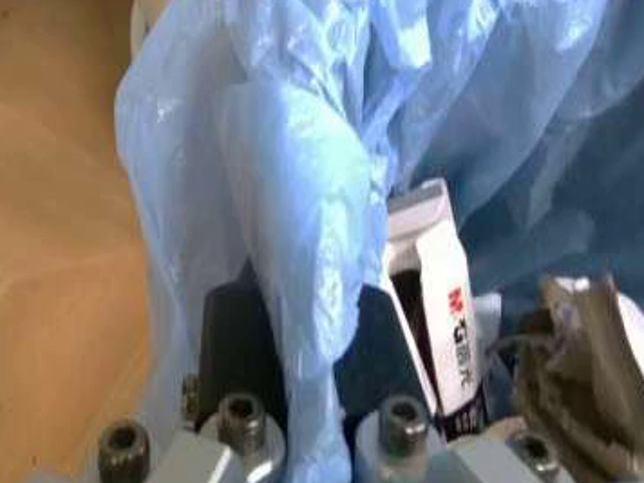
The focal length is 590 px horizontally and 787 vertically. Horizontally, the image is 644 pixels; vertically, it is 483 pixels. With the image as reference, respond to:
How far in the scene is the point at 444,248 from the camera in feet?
0.665

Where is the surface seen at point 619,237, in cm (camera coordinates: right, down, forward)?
(11.6, -0.1, 24.8)

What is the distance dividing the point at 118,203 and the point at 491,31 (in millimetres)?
478

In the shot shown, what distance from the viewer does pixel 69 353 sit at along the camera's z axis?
498 millimetres

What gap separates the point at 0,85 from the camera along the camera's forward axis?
2.138ft

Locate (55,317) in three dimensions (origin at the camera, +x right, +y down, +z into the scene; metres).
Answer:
(-0.247, 0.052, 0.513)

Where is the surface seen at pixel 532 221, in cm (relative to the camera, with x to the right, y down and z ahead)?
(8.5, -0.6, 25.4)

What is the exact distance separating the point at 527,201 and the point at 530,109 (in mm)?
43

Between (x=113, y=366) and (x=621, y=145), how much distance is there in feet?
1.350

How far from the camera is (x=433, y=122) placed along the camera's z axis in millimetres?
202

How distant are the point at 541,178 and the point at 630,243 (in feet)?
0.131

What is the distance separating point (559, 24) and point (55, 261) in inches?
19.13

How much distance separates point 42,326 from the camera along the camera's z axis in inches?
19.90

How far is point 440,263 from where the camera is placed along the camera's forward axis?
0.202 metres

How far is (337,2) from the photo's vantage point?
0.380 ft

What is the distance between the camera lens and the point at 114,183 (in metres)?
0.604

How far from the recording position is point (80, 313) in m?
0.519

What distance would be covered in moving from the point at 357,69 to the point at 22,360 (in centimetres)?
46.6
